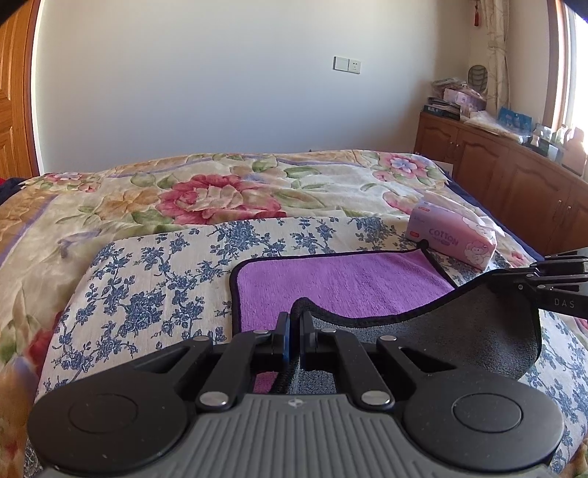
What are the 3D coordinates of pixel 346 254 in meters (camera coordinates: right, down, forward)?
(0.069, 0.000, 0.373)

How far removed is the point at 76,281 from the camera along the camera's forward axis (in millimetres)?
296

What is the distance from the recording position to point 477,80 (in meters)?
1.301

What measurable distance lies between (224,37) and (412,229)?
137.7 centimetres

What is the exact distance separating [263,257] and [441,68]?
6.342 ft

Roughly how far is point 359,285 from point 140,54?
1.548 metres

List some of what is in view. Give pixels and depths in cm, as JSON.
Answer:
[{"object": "blue-flowered cloth", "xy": [154, 279], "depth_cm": 29.7}, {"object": "floral quilt", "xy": [220, 191], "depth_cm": 58.1}, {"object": "grey underside", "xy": [459, 331], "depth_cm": 19.2}]

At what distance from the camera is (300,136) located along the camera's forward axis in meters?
1.479

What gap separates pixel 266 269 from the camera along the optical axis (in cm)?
32.9

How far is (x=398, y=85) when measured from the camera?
140.2 centimetres

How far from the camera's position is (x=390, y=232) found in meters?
0.450

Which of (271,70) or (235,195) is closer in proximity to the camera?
(235,195)

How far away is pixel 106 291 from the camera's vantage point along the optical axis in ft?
0.883

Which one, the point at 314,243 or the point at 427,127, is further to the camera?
the point at 427,127

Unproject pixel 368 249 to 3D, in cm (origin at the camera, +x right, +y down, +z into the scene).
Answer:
(10.5, -0.8, 39.6)

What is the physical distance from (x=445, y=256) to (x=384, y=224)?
0.399 ft

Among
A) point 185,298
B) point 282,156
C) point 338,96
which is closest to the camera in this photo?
point 185,298

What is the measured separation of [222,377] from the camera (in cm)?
6.8
